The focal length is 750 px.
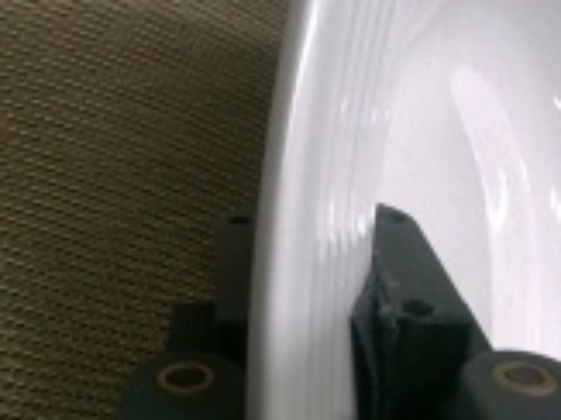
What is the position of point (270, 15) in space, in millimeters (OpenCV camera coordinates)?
(-3, -51, 200)

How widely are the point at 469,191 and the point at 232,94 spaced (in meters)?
0.059

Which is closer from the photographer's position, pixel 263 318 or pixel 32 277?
pixel 263 318

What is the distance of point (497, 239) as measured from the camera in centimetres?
16.9

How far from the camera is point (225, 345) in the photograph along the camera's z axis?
0.085 m

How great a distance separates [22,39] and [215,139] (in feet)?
0.152

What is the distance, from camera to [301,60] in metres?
0.076

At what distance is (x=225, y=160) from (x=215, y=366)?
0.310 ft

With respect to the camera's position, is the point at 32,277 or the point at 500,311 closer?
the point at 32,277

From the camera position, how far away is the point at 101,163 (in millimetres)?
145

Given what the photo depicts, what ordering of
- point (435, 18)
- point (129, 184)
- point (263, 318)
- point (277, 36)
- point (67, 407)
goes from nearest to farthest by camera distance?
point (263, 318), point (67, 407), point (129, 184), point (435, 18), point (277, 36)

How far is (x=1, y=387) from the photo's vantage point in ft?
0.377

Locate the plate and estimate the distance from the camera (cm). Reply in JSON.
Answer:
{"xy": [517, 101], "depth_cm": 17.9}

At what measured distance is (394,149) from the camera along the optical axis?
0.155 meters

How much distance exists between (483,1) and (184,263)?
0.089 meters

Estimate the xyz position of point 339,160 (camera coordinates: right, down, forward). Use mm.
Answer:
(6, -5, 81)

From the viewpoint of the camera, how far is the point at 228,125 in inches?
6.81

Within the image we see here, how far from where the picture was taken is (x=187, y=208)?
6.12 inches
